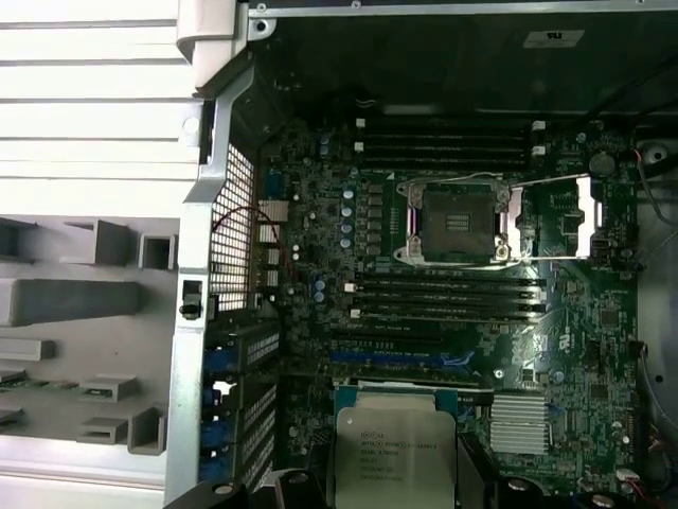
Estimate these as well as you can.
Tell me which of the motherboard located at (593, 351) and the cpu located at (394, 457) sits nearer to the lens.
Looks like the cpu.

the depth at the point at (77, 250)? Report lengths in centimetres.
Roughly 39.0 centimetres from the viewpoint.

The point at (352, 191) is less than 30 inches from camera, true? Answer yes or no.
yes

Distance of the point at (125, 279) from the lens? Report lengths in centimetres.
About 38.4 centimetres from the camera.

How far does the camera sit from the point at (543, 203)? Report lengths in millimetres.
The camera is 346 millimetres from the point at (543, 203).

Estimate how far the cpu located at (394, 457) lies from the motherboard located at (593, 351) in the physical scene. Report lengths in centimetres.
I'd say 26.8 centimetres.

